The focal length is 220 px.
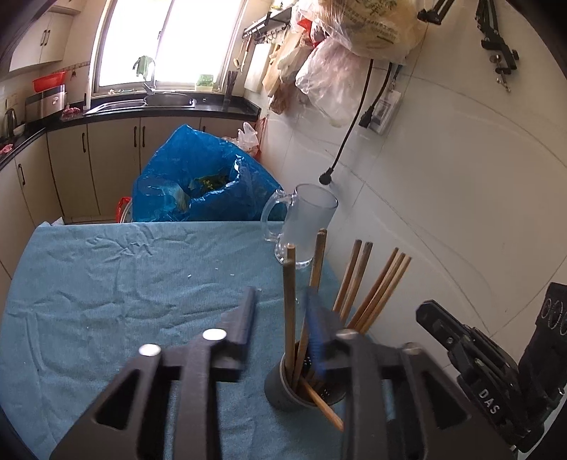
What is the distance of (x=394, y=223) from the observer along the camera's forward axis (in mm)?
423

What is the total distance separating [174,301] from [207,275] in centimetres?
7.6

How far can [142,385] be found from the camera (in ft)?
0.158

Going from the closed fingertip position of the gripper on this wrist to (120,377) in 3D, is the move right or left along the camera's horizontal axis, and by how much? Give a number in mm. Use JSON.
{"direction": "left", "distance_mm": 57}

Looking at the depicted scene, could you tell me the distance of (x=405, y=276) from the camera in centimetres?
39.8

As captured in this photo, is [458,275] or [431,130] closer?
[458,275]

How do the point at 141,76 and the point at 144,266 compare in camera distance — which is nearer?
the point at 144,266

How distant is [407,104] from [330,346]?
19.36 inches

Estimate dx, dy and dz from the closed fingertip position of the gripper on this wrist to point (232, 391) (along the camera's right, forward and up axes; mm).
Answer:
(-63, 95, -166)

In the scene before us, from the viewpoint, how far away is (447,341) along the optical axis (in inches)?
4.28

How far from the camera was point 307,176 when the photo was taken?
73.0 centimetres

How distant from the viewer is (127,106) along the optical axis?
0.911 metres

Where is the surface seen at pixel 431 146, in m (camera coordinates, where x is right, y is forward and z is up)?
(0.288, 0.318, 0.173)

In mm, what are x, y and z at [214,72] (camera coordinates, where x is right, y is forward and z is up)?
(-530, 1312, 1312)

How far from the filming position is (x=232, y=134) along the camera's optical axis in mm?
1189

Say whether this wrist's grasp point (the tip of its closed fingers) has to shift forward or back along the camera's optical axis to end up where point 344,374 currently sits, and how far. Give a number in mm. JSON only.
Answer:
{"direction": "back", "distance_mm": 65}

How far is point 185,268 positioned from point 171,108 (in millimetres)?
1103

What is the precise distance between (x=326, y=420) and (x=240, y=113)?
4.502 feet

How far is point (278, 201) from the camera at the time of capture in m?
0.374

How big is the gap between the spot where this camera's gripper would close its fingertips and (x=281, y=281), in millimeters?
267

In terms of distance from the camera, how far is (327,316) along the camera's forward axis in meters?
0.096

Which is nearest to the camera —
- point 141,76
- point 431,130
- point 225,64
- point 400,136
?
point 431,130

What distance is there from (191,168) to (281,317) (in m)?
0.523

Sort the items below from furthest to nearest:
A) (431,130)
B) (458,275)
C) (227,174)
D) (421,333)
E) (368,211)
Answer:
(227,174) → (368,211) → (421,333) → (431,130) → (458,275)

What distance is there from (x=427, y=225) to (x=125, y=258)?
1.855 feet

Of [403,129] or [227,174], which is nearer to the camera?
[403,129]

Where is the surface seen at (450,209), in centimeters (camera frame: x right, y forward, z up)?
(30.2, 30.1, 4.9)
